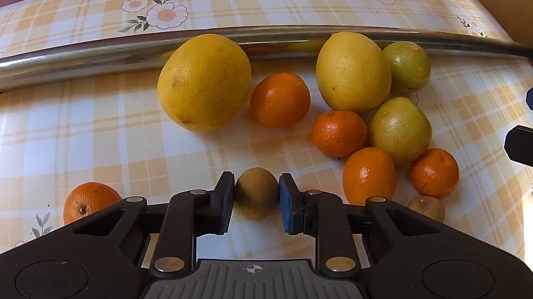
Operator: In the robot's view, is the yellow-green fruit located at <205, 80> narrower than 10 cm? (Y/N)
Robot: Y
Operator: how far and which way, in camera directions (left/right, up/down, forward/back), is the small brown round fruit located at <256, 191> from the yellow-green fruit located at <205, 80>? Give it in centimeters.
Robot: right 3 cm, down 6 cm and back 2 cm
